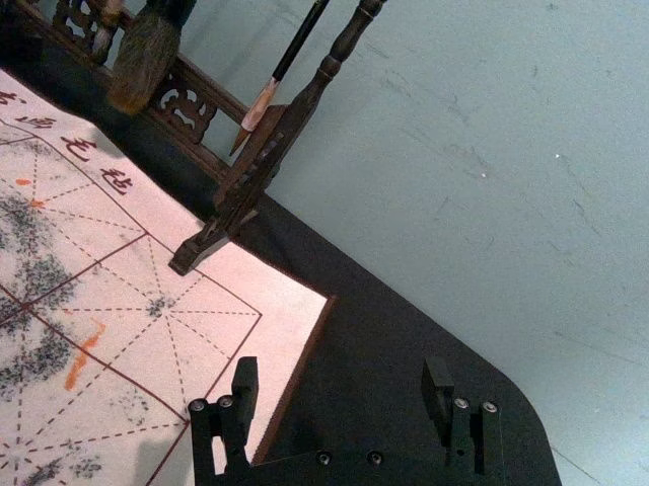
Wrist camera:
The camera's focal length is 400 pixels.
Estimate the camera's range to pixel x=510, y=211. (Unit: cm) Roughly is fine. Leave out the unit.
39

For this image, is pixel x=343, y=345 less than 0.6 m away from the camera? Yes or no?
Yes

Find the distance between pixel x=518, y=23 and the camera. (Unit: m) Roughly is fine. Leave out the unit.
0.32

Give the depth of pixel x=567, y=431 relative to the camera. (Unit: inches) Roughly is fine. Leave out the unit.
18

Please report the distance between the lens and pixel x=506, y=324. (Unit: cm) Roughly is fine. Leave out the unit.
43

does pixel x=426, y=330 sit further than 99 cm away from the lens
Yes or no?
No

